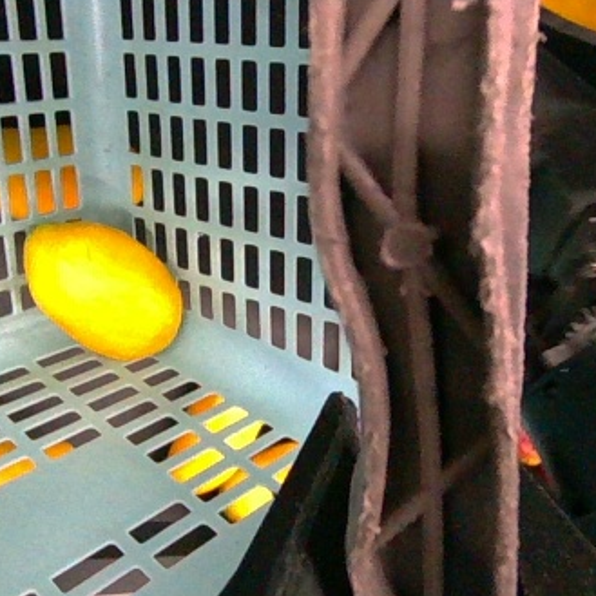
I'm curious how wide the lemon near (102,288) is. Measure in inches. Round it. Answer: 2
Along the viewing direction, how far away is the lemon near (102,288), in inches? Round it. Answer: 12
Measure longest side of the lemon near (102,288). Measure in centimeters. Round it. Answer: 8
